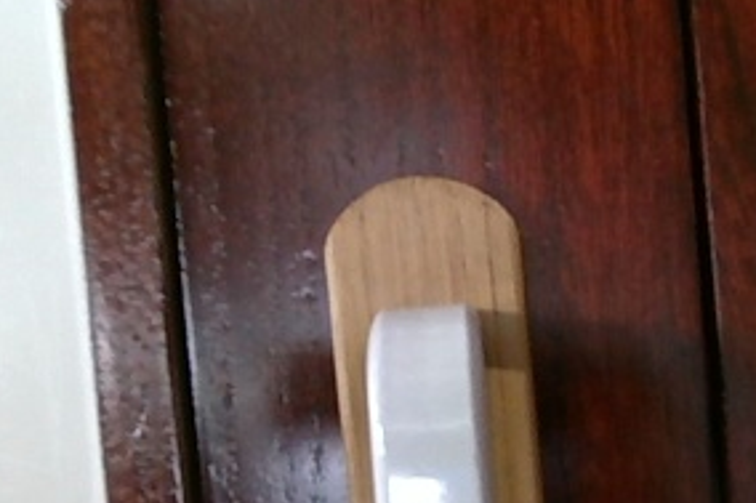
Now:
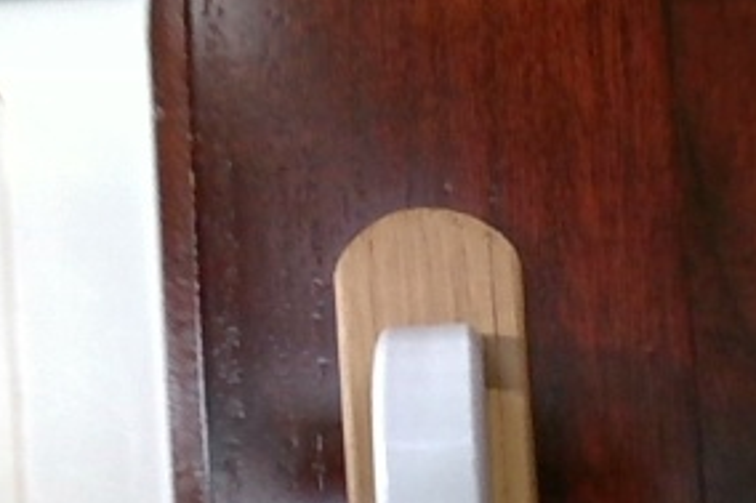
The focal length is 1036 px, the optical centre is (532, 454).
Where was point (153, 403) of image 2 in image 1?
[75, 364]
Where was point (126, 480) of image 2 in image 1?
[47, 458]
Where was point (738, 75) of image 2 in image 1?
out of view
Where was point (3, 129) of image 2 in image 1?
out of view
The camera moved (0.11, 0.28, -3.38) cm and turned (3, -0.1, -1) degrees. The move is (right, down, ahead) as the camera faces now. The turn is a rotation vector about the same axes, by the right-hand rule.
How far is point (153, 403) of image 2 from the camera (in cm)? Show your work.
In image 1: (75, 364)
Lens distortion: small
Corrected for the turn = (75, 364) rotated by (-3, 0.1, 1) degrees = (80, 411)
Shift in x = 80 - 153 = -73 px
Pixels from centre = 80 - 532 = -452 px
Depth = (focal length × move right - pixels from centre × move ahead) / shift = (1036 × 0.11 - (-452) × (-3.38)) / (-73) = (113.96 - 1527.76) / (-73) = -1413.8 / (-73) = 19.4 cm
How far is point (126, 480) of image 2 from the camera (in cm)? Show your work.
In image 1: (47, 458)
Lens distortion: small
Corrected for the turn = (47, 458) rotated by (-3, 0.1, 1) degrees = (48, 504)
Shift in x = 48 - 126 = -78 px
Pixels from centre = 48 - 532 = -484 px
Depth = (focal length × move right - pixels from centre × move ahead) / shift = (1036 × 0.11 - (-484) × (-3.38)) / (-78) = (113.96 - 1635.92) / (-78) = -1521.96 / (-78) = 19.5 cm
